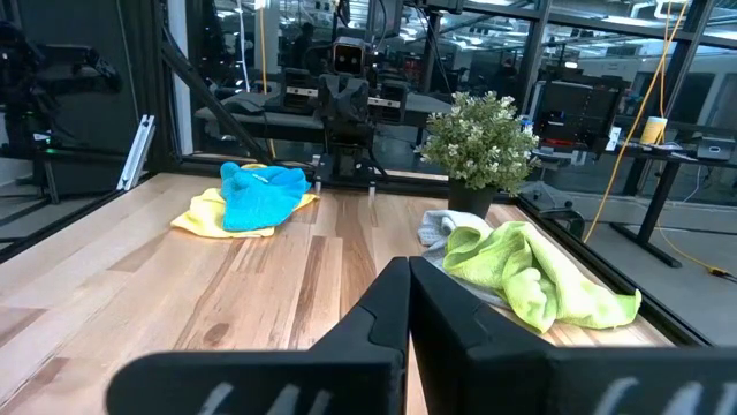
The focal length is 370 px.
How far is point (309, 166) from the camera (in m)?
0.806
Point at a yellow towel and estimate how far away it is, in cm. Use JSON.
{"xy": [200, 219], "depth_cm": 52.0}
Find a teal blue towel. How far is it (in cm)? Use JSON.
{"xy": [261, 191], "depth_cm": 57.3}
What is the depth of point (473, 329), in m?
0.064
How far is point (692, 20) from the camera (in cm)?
207.9
